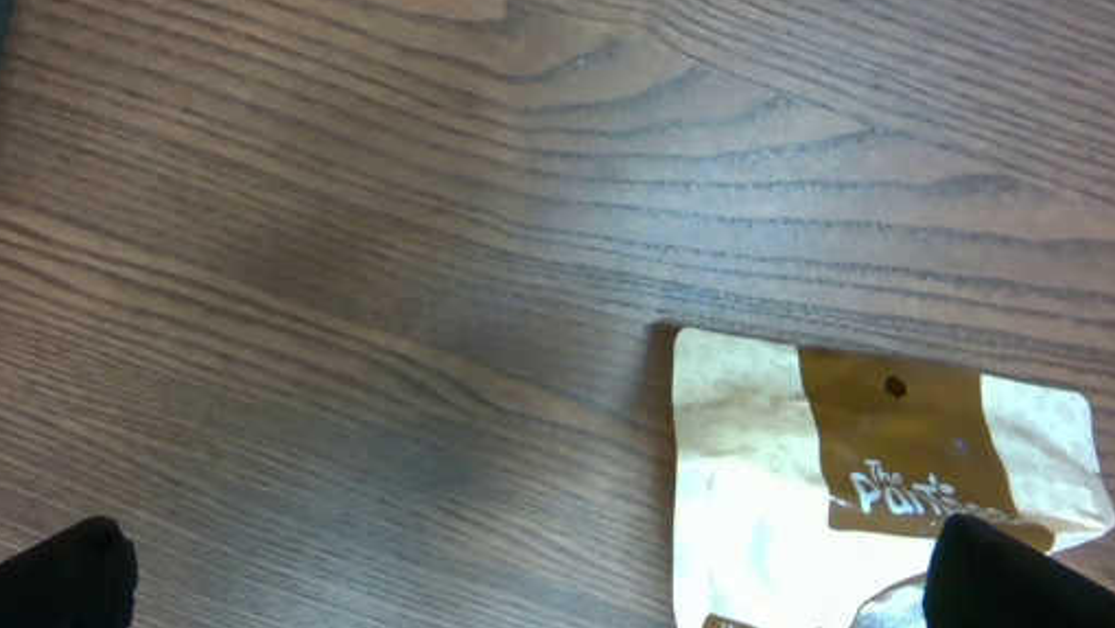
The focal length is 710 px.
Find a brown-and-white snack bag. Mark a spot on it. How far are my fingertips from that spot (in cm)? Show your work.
Where the fingertips would meet: pixel (504, 560), depth ~ 9.5 cm
Brown-and-white snack bag: pixel (844, 447), depth ~ 24.0 cm
Ahead = object depth - fingertip depth = 24.0 - 9.5 = 14.5 cm
Right of the fingertips ~ 11.4 cm
Down from the fingertips ~ 1.3 cm
Distance = sqrt(ahead**2 + right**2 + down**2) = sqrt(14.5**2 + 11.4**2 + 1.3**2) = 18.5 cm
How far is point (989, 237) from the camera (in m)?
0.250
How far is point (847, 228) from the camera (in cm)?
25.0
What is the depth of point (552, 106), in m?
0.247
